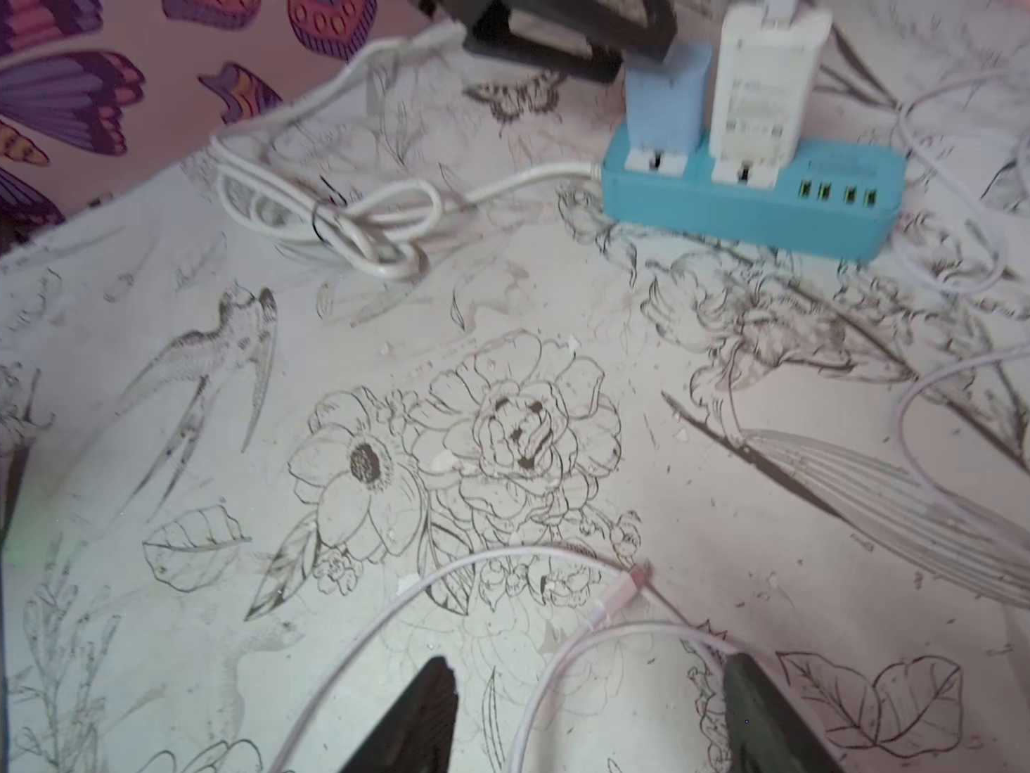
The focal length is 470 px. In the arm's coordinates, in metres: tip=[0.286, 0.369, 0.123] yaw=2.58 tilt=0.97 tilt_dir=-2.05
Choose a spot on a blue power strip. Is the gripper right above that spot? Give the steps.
Blue power strip: at (830, 206)
Spot straight below the gripper: (620, 689)
Gap right in the picture ≈ 0.115 m
Gap up in the picture ≈ 0.204 m
Picture right, in the arm's axes = (cos(yaw), sin(yaw)) = (cos(2.58), sin(2.58)) = (-0.846, 0.533)
Picture up, in the arm's axes = (-sin(yaw), cos(yaw)) = (-0.533, -0.846)
Move = gap right × picture right + gap up × picture up = 0.115 × (-0.846, 0.533) + 0.204 × (-0.533, -0.846) = (-0.206, -0.111) m
Goal = tip + move = (0.286, 0.369) + (-0.206, -0.111) = (0.080, 0.258) m
Distance to move = √((-0.206)² + (-0.111)²) = 0.234 m
Lined up (within 0.02 m)? 0.234 ≥ 0.02, so no
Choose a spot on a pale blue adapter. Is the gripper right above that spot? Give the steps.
Pale blue adapter: at (666, 86)
Spot straight below the gripper: (620, 689)
Gap right in the picture ≈ 0.033 m
Gap up in the picture ≈ 0.251 m
Picture right, in the arm's axes = (cos(yaw), sin(yaw)) = (cos(2.58), sin(2.58)) = (-0.846, 0.533)
Picture up, in the arm's axes = (-sin(yaw), cos(yaw)) = (-0.533, -0.846)
Move = gap right × picture right + gap up × picture up = 0.033 × (-0.846, 0.533) + 0.251 × (-0.533, -0.846) = (-0.162, -0.195) m
Goal = tip + move = (0.286, 0.369) + (-0.162, -0.195) = (0.124, 0.174) m
Distance to move = √((-0.162)² + (-0.195)²) = 0.254 m
Lined up (within 0.02 m)? 0.254 ≥ 0.02, so no
